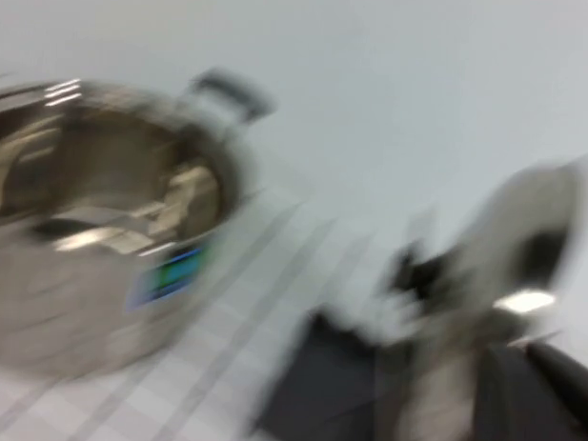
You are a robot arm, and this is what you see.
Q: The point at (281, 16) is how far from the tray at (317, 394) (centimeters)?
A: Around 39.2 centimeters.
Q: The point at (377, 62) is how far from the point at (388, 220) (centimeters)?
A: Around 18.8 centimeters.
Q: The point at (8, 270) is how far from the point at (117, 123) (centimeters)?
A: Around 16.8 centimeters.
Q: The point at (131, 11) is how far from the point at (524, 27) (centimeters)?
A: Around 44.4 centimeters.
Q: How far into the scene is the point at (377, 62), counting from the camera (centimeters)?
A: Around 60.1 centimeters.
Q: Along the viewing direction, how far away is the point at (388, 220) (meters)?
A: Around 0.692 meters.
